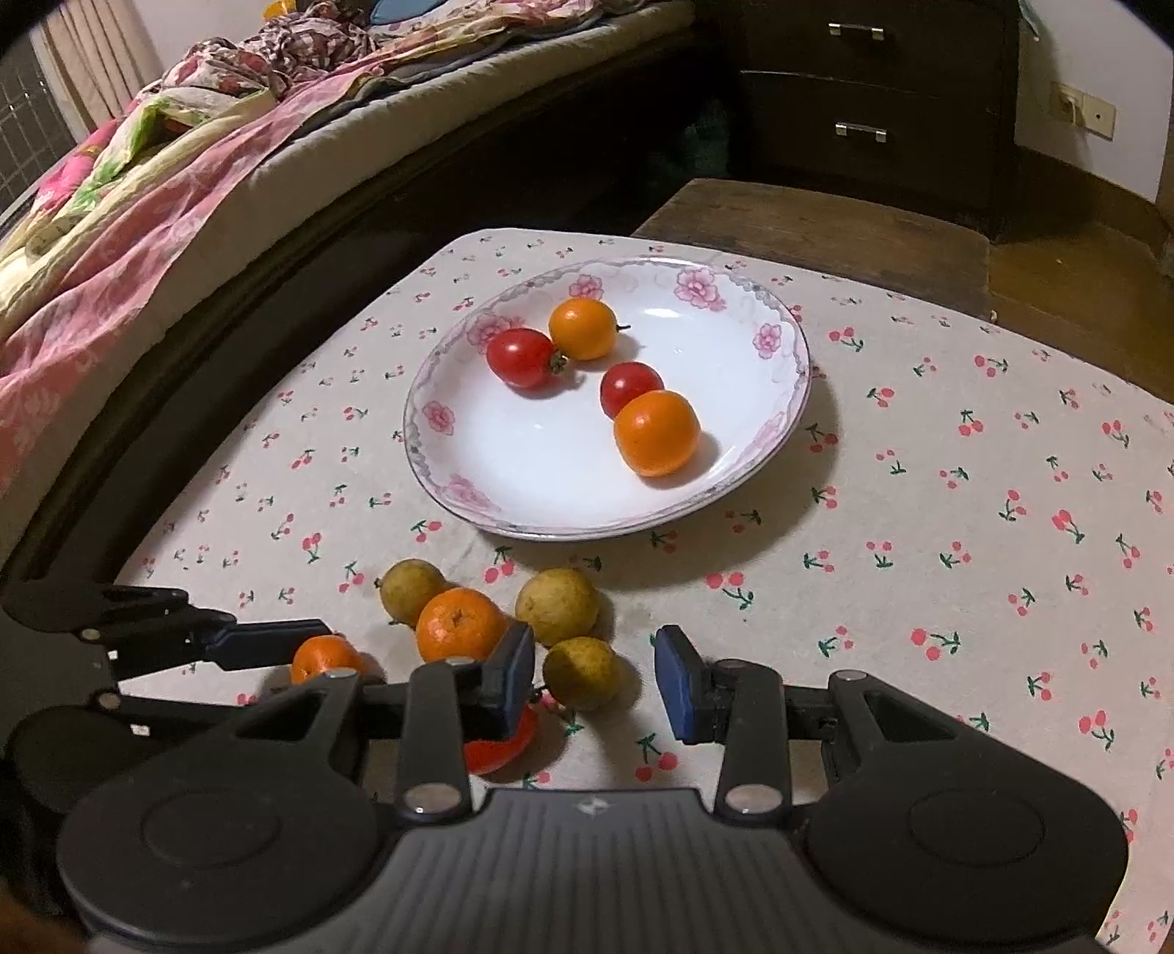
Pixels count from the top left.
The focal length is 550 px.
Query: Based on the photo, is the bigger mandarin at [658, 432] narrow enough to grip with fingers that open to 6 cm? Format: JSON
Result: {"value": true}
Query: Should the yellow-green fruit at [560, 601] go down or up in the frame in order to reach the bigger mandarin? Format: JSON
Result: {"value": "up"}
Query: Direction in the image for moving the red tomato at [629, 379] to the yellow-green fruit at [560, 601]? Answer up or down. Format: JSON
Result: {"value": "down"}
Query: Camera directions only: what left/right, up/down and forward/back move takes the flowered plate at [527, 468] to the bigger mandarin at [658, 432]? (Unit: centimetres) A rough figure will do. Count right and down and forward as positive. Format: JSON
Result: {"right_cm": 5, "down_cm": -1, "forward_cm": -4}
